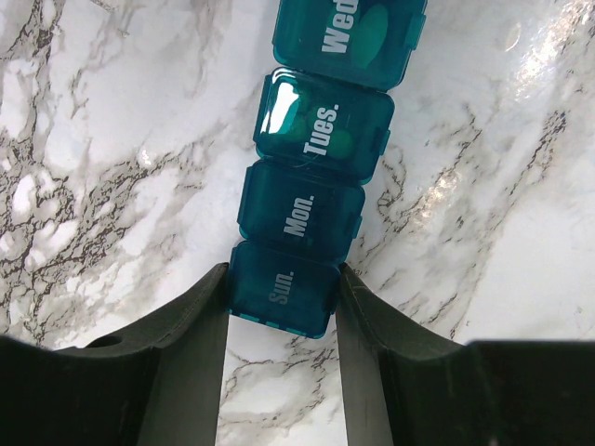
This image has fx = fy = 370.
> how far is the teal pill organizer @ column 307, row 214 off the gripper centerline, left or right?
0.9 cm right
